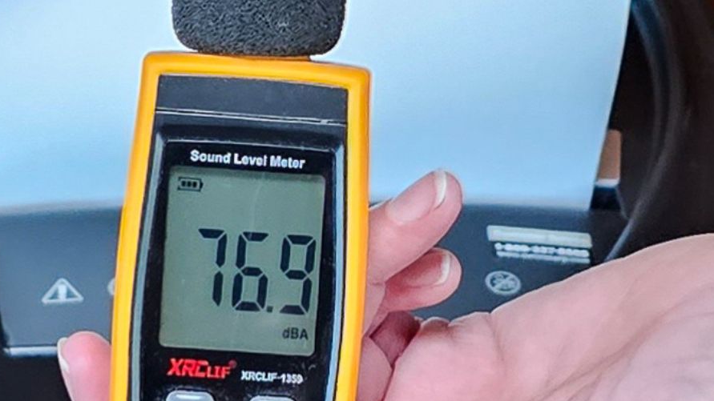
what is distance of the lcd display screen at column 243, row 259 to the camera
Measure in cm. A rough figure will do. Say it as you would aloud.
fifty-six centimetres
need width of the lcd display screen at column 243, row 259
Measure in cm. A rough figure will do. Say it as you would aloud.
four centimetres
